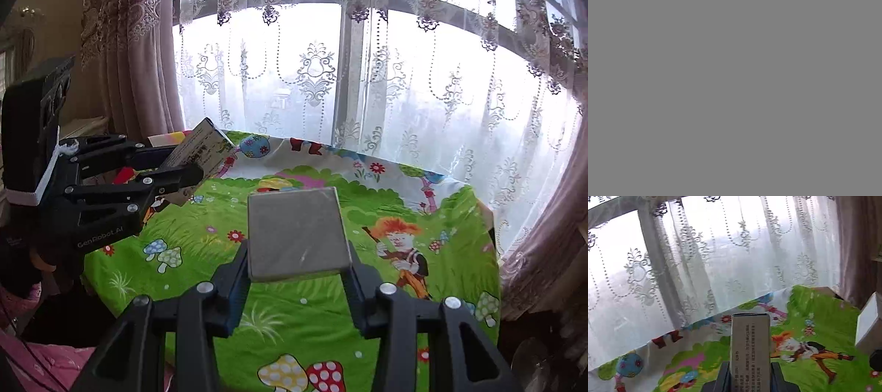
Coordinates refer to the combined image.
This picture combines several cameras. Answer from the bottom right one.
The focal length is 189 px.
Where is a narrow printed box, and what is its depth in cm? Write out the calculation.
Location: (750, 371)
Edges: (730, 371), (770, 371)
Apparent size = 770 − 730 = 40 px
True size ≈ 2.3 cm
Distance from the camera = focal length × true size ÷ apparent size = 189 × 2.3 ÷ 40 = 10.9 cm
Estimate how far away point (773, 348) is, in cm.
53.1
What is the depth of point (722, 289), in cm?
71.0
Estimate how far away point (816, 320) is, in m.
0.546
